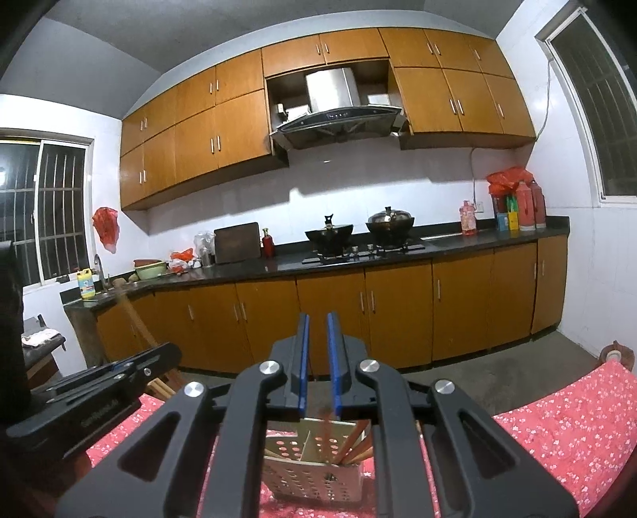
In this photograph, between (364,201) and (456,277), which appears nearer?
(456,277)

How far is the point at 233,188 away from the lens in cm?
191.1

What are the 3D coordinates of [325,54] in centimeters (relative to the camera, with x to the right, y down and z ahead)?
(5.8, -145.2, 127.7)

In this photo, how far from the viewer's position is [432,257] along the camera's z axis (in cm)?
121.2

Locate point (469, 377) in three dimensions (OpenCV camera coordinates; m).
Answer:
(0.893, 0.693, 1.117)

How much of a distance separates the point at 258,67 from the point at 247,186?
0.988 m

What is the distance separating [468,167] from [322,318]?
161.5cm

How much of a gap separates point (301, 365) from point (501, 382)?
1.507 meters

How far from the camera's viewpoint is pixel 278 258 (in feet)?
5.749

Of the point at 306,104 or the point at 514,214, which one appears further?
the point at 306,104

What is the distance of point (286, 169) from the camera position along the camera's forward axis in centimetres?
182.3

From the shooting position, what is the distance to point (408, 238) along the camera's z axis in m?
1.702

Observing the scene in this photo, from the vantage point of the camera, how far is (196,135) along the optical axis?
1.502 metres

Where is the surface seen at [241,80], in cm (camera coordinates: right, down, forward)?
(-56.2, -132.1, 138.5)

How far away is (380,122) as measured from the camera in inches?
54.78

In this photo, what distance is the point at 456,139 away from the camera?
1392mm

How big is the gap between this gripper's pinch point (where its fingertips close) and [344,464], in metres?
0.162

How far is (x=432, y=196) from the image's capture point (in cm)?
167.5

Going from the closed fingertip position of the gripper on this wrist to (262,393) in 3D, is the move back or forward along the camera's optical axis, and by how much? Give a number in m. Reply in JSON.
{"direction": "back", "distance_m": 0.064}

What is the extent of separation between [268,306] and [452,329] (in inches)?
43.58

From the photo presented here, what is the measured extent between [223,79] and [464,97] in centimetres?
177.0

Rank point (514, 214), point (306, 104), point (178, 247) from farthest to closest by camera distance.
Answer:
1. point (178, 247)
2. point (306, 104)
3. point (514, 214)

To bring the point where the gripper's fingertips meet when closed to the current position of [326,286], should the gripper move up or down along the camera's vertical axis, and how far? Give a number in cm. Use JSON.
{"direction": "down", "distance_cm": 10.6}

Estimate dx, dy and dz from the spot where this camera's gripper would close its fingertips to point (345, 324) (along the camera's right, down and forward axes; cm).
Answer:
(15.5, 32.7, 120.9)

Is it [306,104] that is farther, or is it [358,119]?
[306,104]

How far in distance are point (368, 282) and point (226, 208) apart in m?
1.356

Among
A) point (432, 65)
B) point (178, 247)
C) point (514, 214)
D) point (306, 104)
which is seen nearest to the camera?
point (432, 65)
